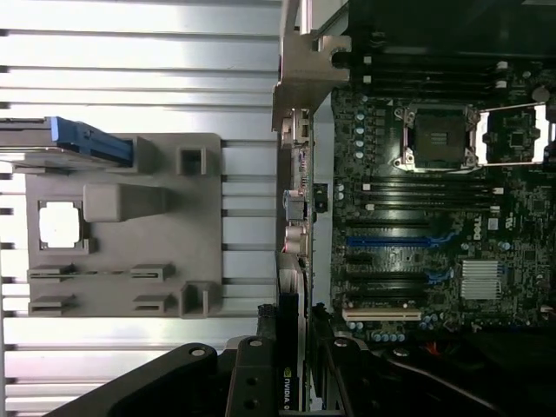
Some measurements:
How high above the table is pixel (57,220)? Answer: approx. 22 millimetres
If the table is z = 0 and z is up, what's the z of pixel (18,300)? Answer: approx. 0 millimetres
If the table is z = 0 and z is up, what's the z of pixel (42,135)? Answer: approx. 156 millimetres
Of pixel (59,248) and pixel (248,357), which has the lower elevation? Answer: pixel (59,248)
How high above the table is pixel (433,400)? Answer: approx. 309 millimetres
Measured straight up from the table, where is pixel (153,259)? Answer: approx. 0 millimetres
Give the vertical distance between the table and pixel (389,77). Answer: approx. 20 millimetres
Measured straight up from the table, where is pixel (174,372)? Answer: approx. 309 millimetres
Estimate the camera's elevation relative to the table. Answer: approx. 395 millimetres
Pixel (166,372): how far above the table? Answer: approx. 309 millimetres
